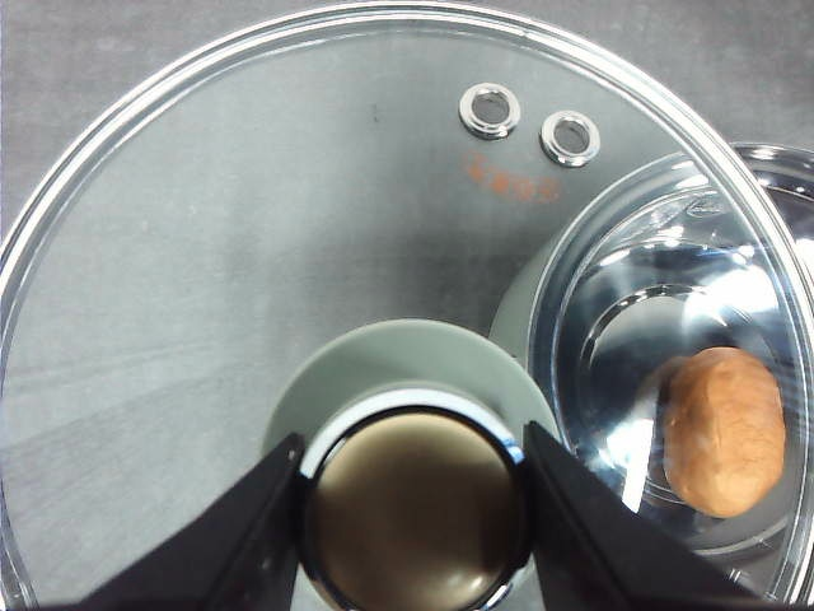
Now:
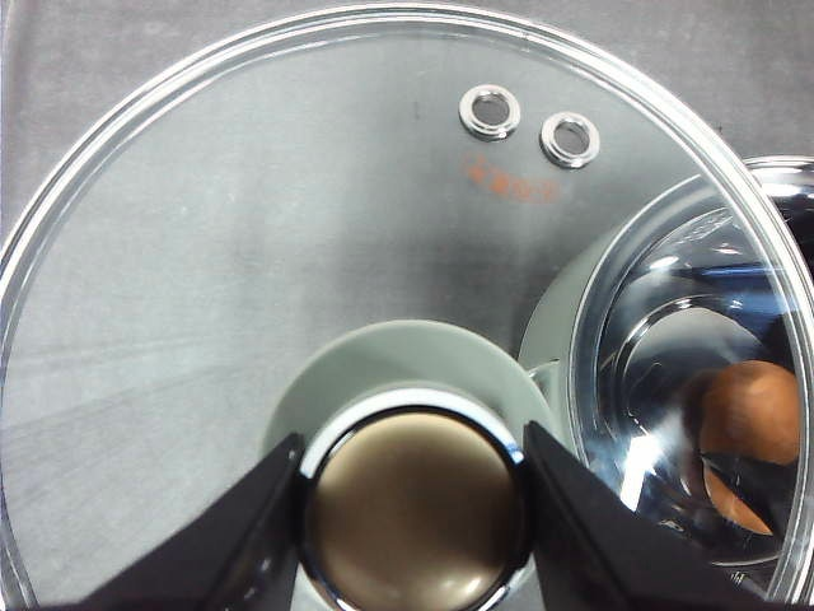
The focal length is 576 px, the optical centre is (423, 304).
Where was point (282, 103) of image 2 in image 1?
[240, 112]
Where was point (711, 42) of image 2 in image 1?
[665, 32]
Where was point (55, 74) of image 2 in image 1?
[10, 94]
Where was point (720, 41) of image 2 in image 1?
[674, 30]
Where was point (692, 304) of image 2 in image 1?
[655, 294]
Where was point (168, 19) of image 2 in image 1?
[122, 33]
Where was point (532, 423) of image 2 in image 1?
on the gripper
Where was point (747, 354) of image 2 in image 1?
[710, 340]
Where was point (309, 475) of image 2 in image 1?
on the gripper
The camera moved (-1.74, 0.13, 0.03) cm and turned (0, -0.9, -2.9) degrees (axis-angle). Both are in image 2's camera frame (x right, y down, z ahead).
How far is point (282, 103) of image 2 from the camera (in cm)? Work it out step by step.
Same point in image 1: (240, 112)
Lens distortion: small
Without the rotation = (240, 112) rotated by (0, 0.9, 2.9) degrees = (260, 104)
Parallax in x = 260 − 282 = -22 px
Pixels from centre = 260 − 423 = -163 px
Depth = (focal length × move right − pixels from centre × move ahead) ÷ parallax = (576 × (-1.74) − (-163) × 0.03) ÷ (-22) = (-1002.24 − (-4.89)) ÷ (-22) = -997.35 ÷ (-22) = 45.3 cm
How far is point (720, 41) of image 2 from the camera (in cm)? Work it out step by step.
Same point in image 1: (674, 30)
Lens distortion: small
Without the rotation = (674, 30) rotated by (0, 0.9, 2.9) degrees = (699, 41)
Parallax in x = 699 − 720 = -21 px
Pixels from centre = 699 − 423 = 276 px
Depth = (focal length × move right − pixels from centre × move ahead) ÷ parallax = (576 × (-1.74) − 276 × 0.03) ÷ (-21) = (-1002.24 − 8.28) ÷ (-21) = -1010.52 ÷ (-21) = 48.1 cm
